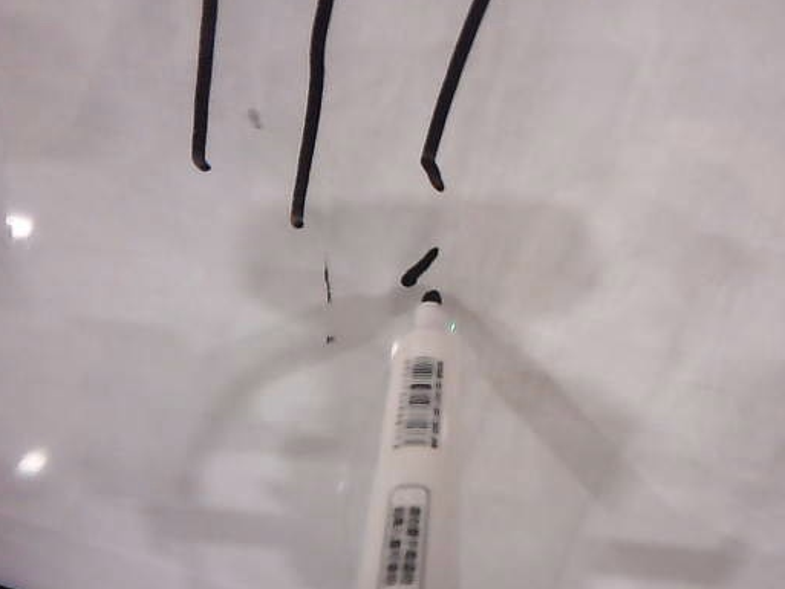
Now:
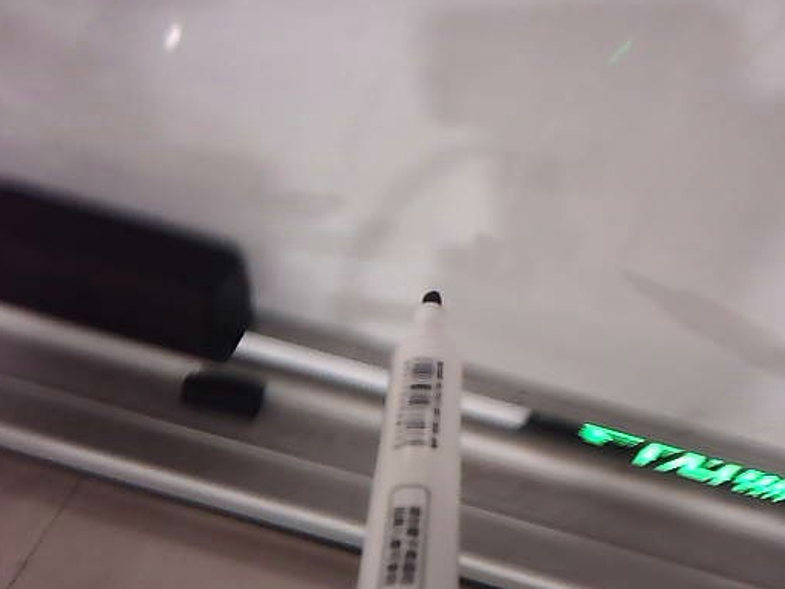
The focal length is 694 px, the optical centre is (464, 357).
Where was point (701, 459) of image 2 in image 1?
out of view
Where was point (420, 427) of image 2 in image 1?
moved
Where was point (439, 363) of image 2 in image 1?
moved
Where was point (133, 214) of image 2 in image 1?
out of view
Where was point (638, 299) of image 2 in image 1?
out of view
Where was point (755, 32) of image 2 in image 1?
[490, 501]
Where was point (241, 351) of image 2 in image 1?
out of view
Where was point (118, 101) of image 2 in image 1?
out of view
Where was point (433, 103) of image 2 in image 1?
[232, 513]
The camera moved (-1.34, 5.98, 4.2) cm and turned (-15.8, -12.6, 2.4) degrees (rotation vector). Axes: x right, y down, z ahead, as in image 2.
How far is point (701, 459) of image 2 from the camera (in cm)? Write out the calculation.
Match in image 1: out of view, so can't triangulate
Depth ≈ 30.0 cm
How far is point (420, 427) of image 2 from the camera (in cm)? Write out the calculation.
Match in image 1: it moved, so can't triangulate
Depth ≈ 10.8 cm
